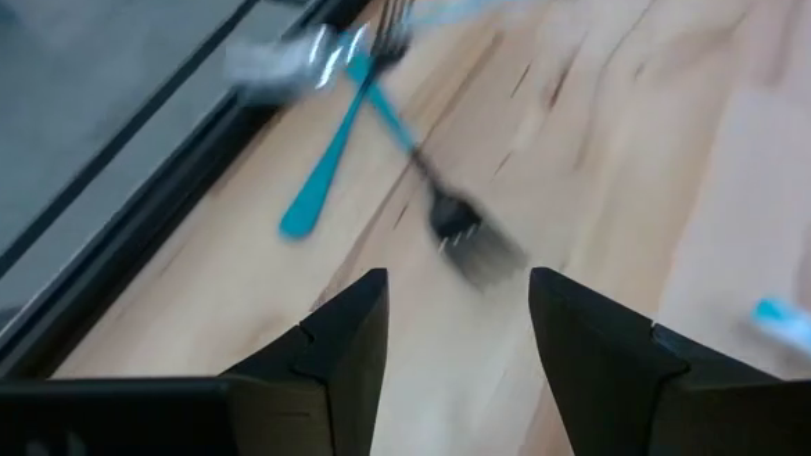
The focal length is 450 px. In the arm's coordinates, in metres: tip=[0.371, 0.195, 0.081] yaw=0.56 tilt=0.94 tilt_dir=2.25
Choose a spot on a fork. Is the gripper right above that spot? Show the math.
Fork: at (391, 33)
Going straight down, the gripper lands at: (478, 374)
Gap right in the image ≈ -0.040 m
Gap up in the image ≈ 0.211 m
Image right, in the arm's axes = (cos(yaw), sin(yaw)) = (cos(0.56), sin(0.56)) = (0.847, 0.531)
Image up, in the arm's axes = (-sin(yaw), cos(yaw)) = (-0.531, 0.847)
Move = gap right × image right + gap up × image up = -0.040 × (0.847, 0.531) + 0.211 × (-0.531, 0.847) = (-0.146, 0.157) m
Target = tip + move = (0.371, 0.195) + (-0.146, 0.157) = (0.225, 0.352) m
Distance to move = √((-0.146)² + 0.157²) = 0.214 m
Lined up (within 0.02 m)? 0.214 ≥ 0.02, so no
